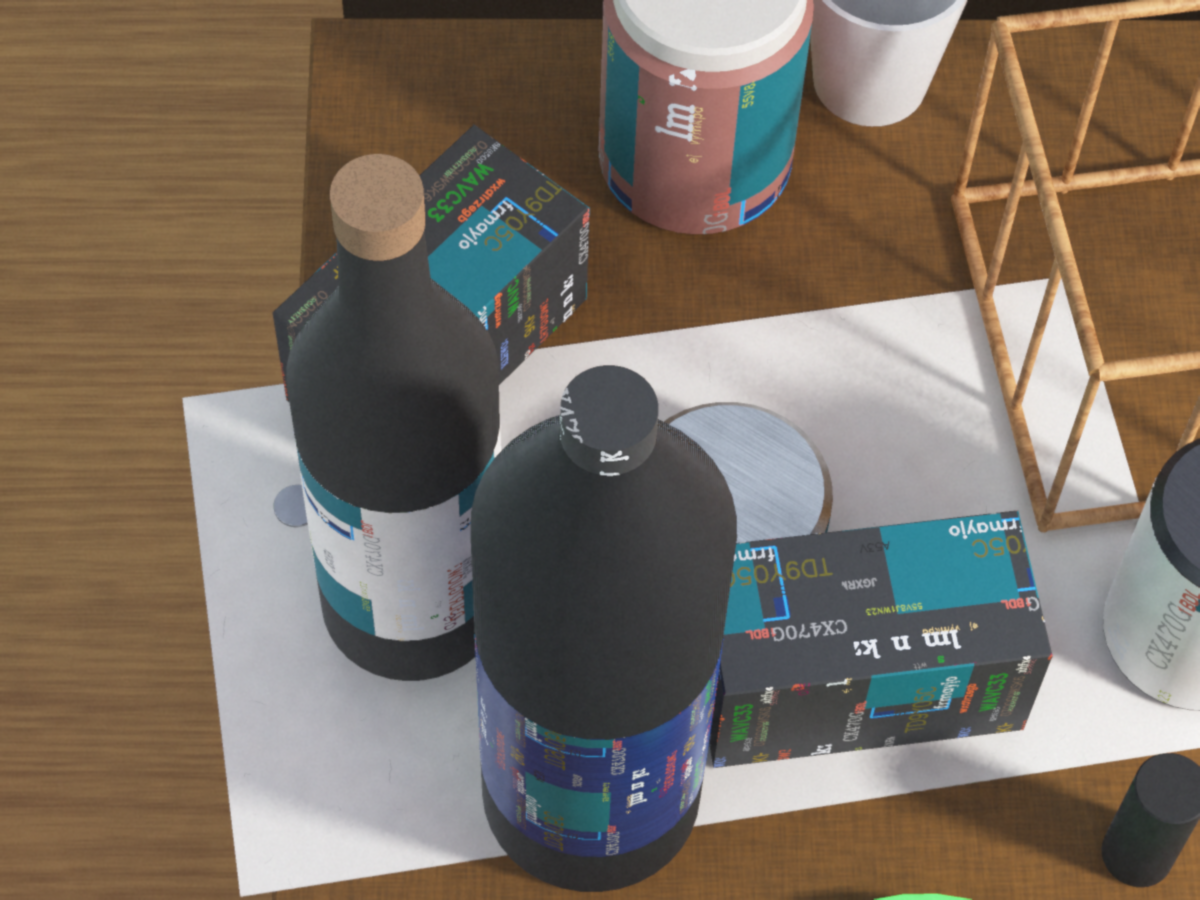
> Looking at this photo, is the bottle @ (598, 634) or the coin @ (291, 506) farther from where the picture was taken? Answer in a sentence.
Comparing how far the bottle @ (598, 634) and the coin @ (291, 506) are from the camera, the farther is the coin.
> Say whether the box @ (878, 639) is located less than 2000 millimetres from the camera that shot this. Yes or no?
Yes
> checking depth order, the spot at pixel (553, 782) or the spot at pixel (287, 466) nearer the camera? Answer in a sentence.
When the spot at pixel (553, 782) and the spot at pixel (287, 466) are compared by distance to the camera, the closer is the spot at pixel (553, 782).
> From this vantage point, how far off is the cylinder @ (1153, 820)? Report lengths in millimetres. Answer in a sentence.
Judging by eye, the cylinder @ (1153, 820) is 1055 millimetres from the camera.
> Can you tell how far the spot at pixel (689, 363) is from the camera? Report lengths in millimetres. Answer in a sentence.
In camera coordinates, the spot at pixel (689, 363) has a depth of 1223 millimetres.
> Give me the depth of the spot at pixel (432, 260). Report lengths in millimetres. Answer in a sentence.
From the viewpoint of this photo, the spot at pixel (432, 260) is 1158 millimetres away.
> Find the depth of the spot at pixel (691, 832). Report lengths in millimetres. Answer in a sentence.
Relative to the camera, the spot at pixel (691, 832) sits at a depth of 1121 millimetres.
